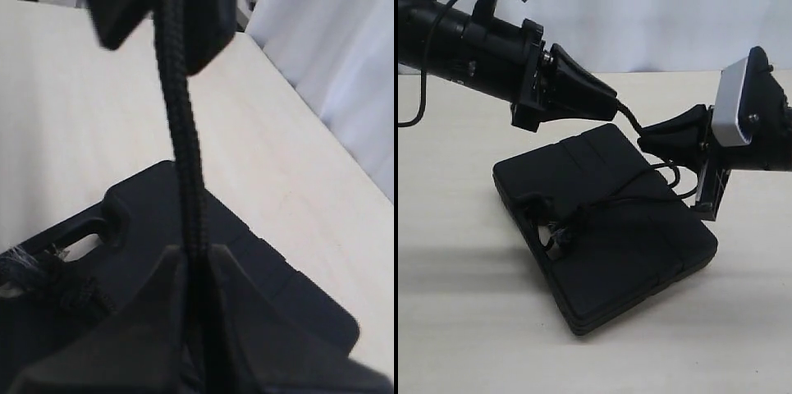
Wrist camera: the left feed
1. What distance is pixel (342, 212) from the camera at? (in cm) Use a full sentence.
Pixel (342, 212) lies at roughly 51.1 cm from the camera.
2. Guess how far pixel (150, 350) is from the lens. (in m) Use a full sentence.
Looking through the camera, pixel (150, 350) is about 0.066 m away.
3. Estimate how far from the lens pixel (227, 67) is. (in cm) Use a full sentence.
The estimated depth of pixel (227, 67) from the camera is 69.2 cm.
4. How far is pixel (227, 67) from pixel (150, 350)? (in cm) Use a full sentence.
distance from pixel (227, 67) to pixel (150, 350) is roughly 67.7 cm
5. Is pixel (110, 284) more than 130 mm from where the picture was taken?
yep
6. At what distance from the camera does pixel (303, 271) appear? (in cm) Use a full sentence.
Relative to the camera, pixel (303, 271) sits at a depth of 42.1 cm.
